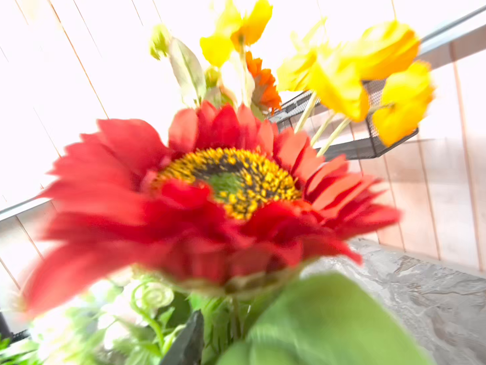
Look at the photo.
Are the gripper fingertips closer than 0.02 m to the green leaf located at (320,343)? nope
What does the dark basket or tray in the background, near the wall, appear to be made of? Dark metal mesh
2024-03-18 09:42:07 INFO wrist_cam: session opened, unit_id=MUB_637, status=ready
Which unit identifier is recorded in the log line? The unit identifier recorded in the log line is MUB_637.
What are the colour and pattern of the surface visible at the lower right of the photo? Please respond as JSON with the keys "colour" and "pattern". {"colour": "grey", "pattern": "marbled or veined"}
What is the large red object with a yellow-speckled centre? A red flower
